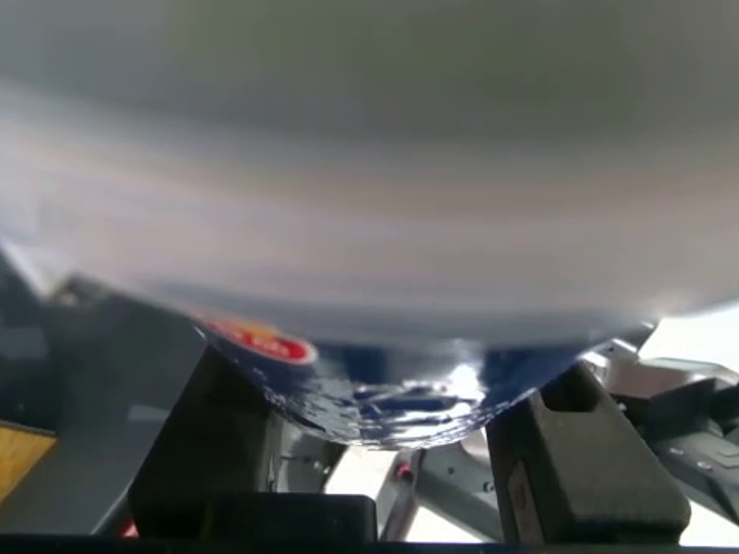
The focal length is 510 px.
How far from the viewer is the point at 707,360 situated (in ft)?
1.518

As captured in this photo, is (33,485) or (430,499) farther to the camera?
(430,499)

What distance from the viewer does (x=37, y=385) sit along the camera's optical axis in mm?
195

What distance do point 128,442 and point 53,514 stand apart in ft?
0.119

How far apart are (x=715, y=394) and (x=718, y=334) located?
0.584 feet

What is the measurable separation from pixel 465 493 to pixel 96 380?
29.0 cm

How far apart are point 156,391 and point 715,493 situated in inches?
15.44

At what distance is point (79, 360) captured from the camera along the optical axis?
0.205 m

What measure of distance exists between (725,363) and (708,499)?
0.458ft

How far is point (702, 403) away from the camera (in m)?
0.328

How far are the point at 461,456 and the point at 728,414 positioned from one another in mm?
177

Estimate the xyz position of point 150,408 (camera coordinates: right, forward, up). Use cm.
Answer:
(-9.4, 20.8, -5.6)

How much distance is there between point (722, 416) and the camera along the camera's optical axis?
0.314 m

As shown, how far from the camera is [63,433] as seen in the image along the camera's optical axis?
0.193 m

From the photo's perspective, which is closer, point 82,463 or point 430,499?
point 82,463

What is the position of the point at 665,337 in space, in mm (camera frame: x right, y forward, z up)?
(267, 470, -55)

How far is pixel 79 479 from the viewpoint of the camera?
0.190m

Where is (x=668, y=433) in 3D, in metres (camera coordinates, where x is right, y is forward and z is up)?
(0.199, 0.346, -0.104)

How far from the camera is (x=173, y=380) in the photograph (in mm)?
215

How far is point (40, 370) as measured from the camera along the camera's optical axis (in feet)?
0.647
